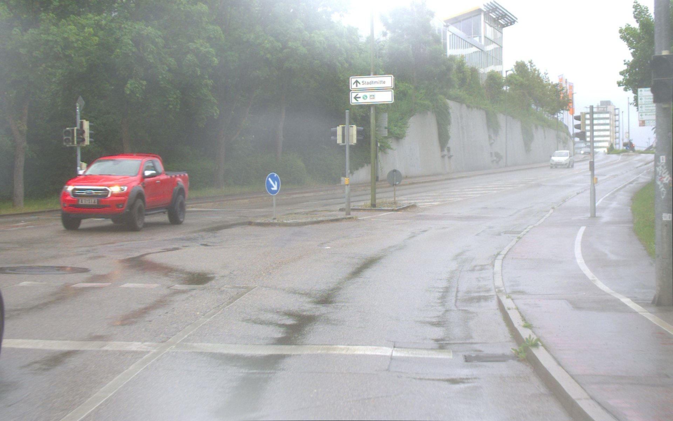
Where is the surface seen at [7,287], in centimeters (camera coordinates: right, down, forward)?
(-456, 112, 1677)

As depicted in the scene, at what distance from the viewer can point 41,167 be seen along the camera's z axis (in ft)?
166

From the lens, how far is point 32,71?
146 feet

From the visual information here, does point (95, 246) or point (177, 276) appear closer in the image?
point (177, 276)

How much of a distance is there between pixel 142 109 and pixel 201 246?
77.0 feet

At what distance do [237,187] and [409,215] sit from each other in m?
21.3

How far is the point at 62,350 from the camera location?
428 inches

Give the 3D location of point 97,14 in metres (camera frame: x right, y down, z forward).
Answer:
(-9.32, -7.48, 47.22)

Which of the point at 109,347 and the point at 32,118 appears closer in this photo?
the point at 109,347

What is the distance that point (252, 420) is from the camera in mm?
7793

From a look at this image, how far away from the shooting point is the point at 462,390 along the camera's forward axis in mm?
9096

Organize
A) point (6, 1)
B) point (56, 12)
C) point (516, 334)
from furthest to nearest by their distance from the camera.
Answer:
point (56, 12)
point (6, 1)
point (516, 334)

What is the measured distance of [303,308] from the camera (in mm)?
14798

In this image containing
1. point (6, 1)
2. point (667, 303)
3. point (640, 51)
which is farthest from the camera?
point (640, 51)

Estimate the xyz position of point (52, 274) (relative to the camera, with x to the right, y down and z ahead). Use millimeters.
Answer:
(-4436, 1069, 18893)

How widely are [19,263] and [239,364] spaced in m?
11.9

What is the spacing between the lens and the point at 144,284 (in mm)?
17344

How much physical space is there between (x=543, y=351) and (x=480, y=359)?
0.71 meters

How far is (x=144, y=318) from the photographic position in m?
13.6

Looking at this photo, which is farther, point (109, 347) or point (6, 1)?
point (6, 1)

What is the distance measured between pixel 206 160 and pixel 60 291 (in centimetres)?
3968

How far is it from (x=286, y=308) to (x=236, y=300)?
984 millimetres

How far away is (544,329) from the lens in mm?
11824
